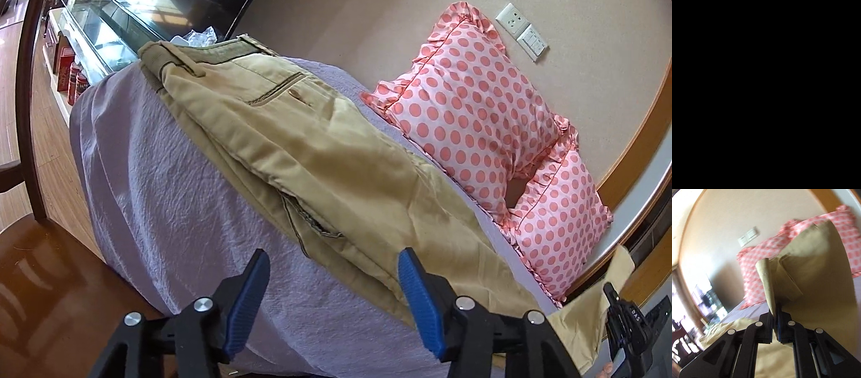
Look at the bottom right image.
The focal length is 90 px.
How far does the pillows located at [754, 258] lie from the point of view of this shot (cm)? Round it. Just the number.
61
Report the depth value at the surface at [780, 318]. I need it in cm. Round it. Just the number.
8
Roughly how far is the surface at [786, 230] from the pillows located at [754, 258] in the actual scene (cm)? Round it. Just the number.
29
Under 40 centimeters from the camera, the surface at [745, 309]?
No
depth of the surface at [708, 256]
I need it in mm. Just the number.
959
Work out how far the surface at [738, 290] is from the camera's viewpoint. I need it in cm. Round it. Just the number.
95
